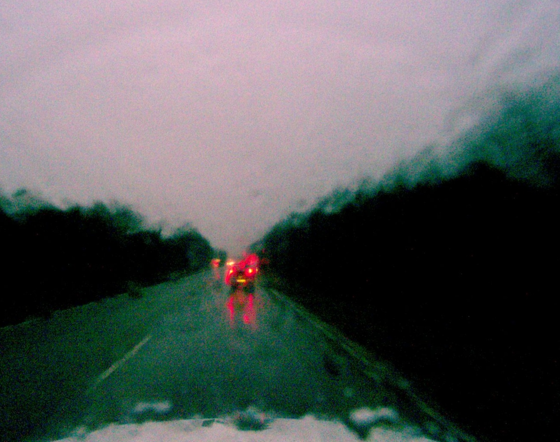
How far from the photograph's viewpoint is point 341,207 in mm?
25181

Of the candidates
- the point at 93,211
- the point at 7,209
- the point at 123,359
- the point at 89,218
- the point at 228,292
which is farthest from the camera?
the point at 93,211

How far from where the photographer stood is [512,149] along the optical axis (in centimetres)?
1302

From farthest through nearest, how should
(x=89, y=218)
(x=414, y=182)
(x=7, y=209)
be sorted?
(x=89, y=218), (x=414, y=182), (x=7, y=209)

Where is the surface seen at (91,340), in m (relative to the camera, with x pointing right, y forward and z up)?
(-3.73, 7.66, -2.33)

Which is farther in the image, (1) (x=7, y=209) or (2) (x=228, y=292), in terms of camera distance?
(2) (x=228, y=292)

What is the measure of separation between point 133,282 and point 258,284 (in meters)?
14.4

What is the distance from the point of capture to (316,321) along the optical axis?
1084 cm

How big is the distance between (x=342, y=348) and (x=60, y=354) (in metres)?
5.06

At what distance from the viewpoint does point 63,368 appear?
563 cm

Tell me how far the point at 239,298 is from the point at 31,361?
1814cm

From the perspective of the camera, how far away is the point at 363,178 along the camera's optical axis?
30.3 metres

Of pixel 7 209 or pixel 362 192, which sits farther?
pixel 362 192

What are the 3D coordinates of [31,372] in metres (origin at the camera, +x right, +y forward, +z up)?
(-3.54, 5.37, -2.14)

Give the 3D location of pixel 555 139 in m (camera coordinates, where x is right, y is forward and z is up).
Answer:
(6.65, 11.32, 1.88)

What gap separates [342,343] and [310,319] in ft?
11.3

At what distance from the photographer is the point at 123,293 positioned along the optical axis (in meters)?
20.2

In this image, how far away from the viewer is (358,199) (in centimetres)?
2986

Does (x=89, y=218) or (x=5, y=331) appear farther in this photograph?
(x=89, y=218)

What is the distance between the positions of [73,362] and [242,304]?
714 inches

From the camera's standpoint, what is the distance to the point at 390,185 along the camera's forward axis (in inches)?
986

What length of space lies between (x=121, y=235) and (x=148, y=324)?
93.4 ft

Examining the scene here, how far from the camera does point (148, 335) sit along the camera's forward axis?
825 centimetres
